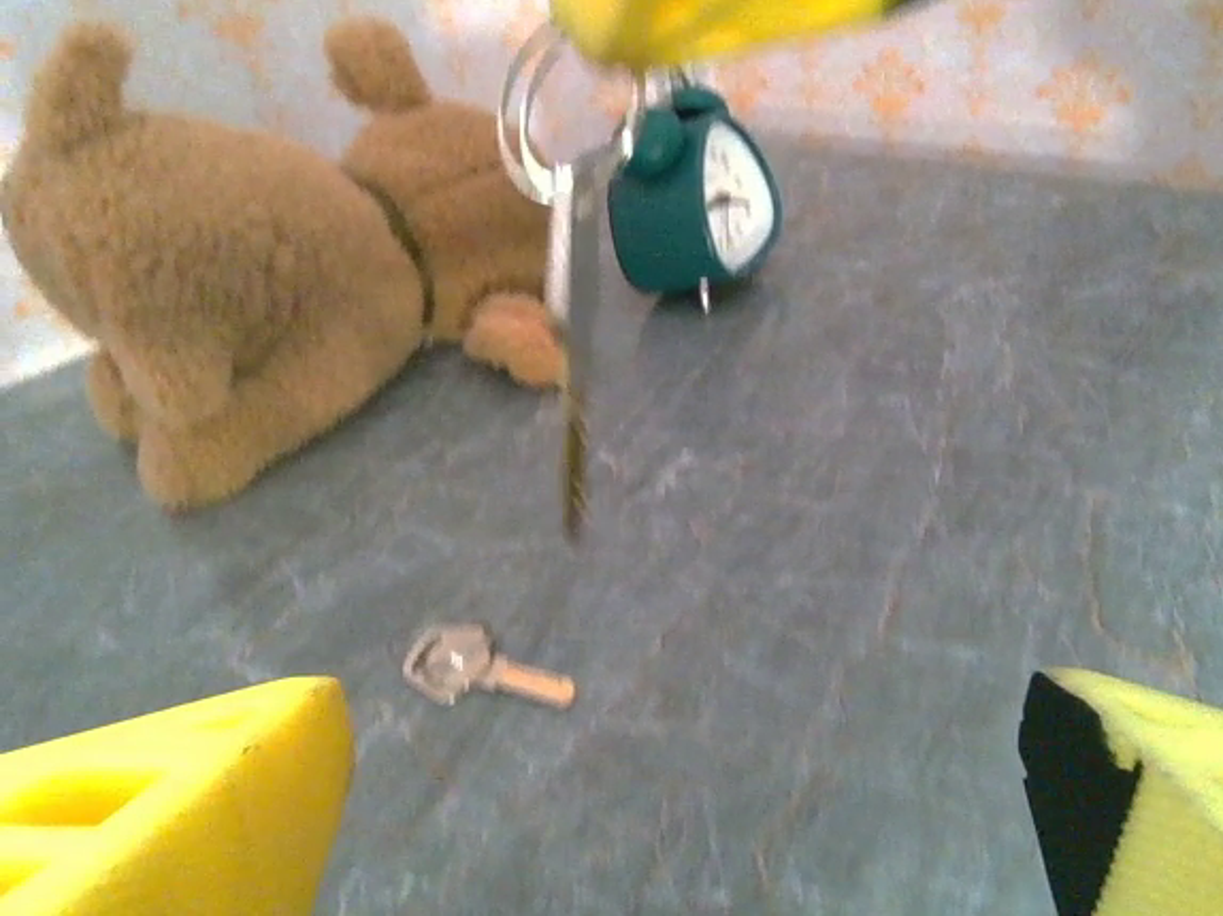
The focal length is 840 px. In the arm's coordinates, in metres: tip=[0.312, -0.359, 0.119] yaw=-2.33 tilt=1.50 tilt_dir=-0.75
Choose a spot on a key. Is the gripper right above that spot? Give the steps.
Key: at (452, 661)
Where the gripper would land: below the image
Offset right in the image: about -0.078 m
Offset up in the image: about 0.105 m
Image right, in the arm's axes = (cos(yaw), sin(yaw)) = (cos(-2.33), sin(-2.33)) = (-0.688, -0.725)
Image up, in the arm's axes = (-sin(yaw), cos(yaw)) = (0.725, -0.688)
Move = offset right * image right + offset up * image up = -0.078 * (-0.688, -0.725) + 0.105 * (0.725, -0.688) = (0.130, -0.016) m
Target = tip + move = (0.312, -0.359) + (0.130, -0.016) = (0.442, -0.375) m
Distance to move = sqrt(0.130^2 + (-0.016)^2) = 0.131 m
Lined up (within 0.02 m)? 0.131 >= 0.02, so no
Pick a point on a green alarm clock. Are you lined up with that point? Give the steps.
Green alarm clock: at (693, 201)
Where the gripper would land: below the image
Offset right in the image: about -0.001 m
Offset up in the image: about 0.315 m
Image right, in the arm's axes = (cos(yaw), sin(yaw)) = (cos(-2.33), sin(-2.33)) = (-0.688, -0.725)
Image up, in the arm's axes = (-sin(yaw), cos(yaw)) = (0.725, -0.688)
Move = offset right * image right + offset up * image up = -0.001 * (-0.688, -0.725) + 0.315 * (0.725, -0.688) = (0.229, -0.216) m
Target = tip + move = (0.312, -0.359) + (0.229, -0.216) = (0.541, -0.575) m
Distance to move = sqrt(0.229^2 + (-0.216)^2) = 0.315 m
Lined up (within 0.02 m)? 0.315 >= 0.02, so no
